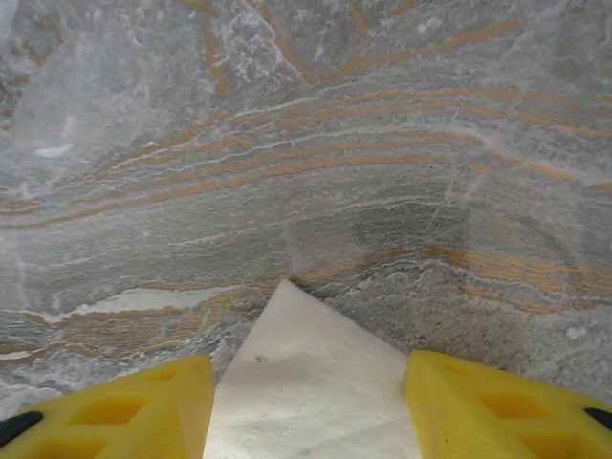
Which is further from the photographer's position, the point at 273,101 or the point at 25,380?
the point at 25,380

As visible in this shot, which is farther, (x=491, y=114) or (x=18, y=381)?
(x=18, y=381)

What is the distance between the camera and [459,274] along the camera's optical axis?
0.091 metres

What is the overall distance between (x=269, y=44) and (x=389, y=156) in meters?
0.046

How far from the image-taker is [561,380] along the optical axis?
8.6 cm

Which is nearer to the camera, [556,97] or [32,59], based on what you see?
[556,97]

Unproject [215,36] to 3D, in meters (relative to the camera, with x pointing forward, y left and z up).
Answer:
(0.107, 0.026, 0.056)

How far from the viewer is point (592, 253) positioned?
84mm

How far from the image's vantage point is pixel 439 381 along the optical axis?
7.4cm

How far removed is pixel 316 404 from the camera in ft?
0.325

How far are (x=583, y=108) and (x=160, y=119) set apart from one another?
0.363ft

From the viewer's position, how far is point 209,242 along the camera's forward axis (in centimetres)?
10.7

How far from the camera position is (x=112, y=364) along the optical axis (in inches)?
4.55

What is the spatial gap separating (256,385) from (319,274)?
1.41 inches

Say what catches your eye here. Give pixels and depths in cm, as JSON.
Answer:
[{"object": "white shirt", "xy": [306, 382], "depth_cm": 10.0}]

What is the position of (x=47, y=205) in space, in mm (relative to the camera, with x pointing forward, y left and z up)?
(122, 86, 8)

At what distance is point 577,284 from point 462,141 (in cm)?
4.2

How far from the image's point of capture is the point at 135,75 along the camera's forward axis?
113mm
